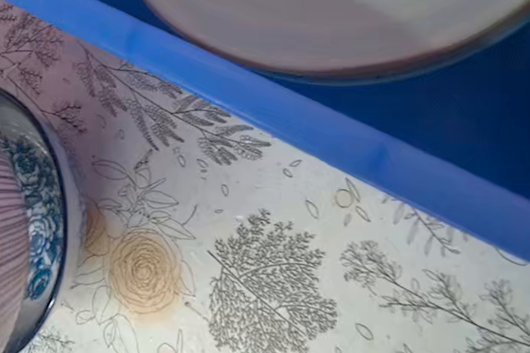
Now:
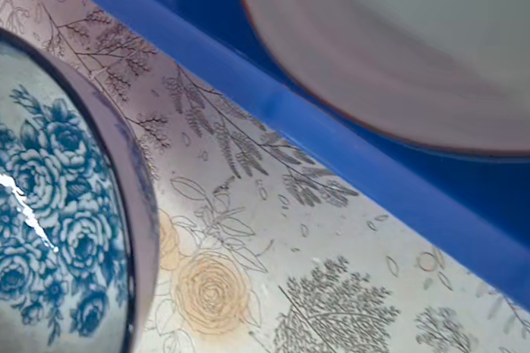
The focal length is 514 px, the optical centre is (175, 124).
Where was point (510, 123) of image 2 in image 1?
[385, 36]
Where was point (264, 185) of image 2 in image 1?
[182, 152]
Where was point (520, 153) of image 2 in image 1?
[396, 63]
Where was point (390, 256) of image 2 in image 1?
[309, 200]
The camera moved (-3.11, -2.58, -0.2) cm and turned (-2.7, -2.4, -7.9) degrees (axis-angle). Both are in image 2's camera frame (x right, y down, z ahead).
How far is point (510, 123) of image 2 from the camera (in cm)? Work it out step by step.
In image 1: (385, 36)
Lens distortion: small, but non-square pixels can throw off triangulation
Depth ≈ 17.7 cm
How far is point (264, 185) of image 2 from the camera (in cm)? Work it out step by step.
In image 1: (182, 152)
Lens distortion: small
With the camera's turn undone = (182, 152) rotated by (2.7, 2.4, 7.9) degrees = (201, 130)
Shift in x = 201 - 264 = -63 px
Pixels from centre = 201 - 175 = 26 px
Depth = (focal length * move right - pixels from centre * move ahead) / shift = (514 * (-3.11) - 26 * (-0.2)) / (-63) = (-1598.54 - (-5.2)) / (-63) = -1593.34 / (-63) = 25.3 cm
